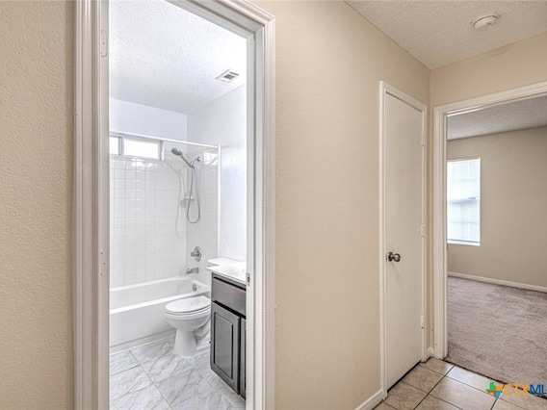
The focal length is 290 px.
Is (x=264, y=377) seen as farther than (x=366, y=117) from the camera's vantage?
No

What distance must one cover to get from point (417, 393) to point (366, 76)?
2.18 meters

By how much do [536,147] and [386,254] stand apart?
4355 millimetres

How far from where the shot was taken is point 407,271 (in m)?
2.32

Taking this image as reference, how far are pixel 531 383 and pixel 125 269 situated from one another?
12.2ft

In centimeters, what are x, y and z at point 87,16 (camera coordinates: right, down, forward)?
(-53, -53, 81)

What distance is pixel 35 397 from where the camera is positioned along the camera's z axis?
749 mm

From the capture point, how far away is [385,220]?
204cm

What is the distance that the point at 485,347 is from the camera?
9.19ft

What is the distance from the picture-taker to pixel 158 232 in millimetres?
3462

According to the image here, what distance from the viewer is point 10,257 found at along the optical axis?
0.71 metres

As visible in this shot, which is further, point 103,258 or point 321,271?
point 321,271

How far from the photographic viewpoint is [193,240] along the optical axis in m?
3.59

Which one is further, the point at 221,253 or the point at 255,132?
the point at 221,253

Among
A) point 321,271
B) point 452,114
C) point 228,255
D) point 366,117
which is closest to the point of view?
point 321,271

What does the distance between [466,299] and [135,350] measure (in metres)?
4.33

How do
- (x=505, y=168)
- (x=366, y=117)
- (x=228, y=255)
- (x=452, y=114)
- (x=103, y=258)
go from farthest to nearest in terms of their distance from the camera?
(x=505, y=168) > (x=228, y=255) > (x=452, y=114) > (x=366, y=117) > (x=103, y=258)

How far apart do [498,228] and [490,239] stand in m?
0.22

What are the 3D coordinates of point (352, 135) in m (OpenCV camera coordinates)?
(0.48, -0.42, 1.81)

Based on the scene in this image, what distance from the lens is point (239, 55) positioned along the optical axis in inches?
91.1

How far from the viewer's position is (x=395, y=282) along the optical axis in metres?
2.17

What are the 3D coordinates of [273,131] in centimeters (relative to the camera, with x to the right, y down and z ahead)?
(0, -34, 134)

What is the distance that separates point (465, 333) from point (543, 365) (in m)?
0.65
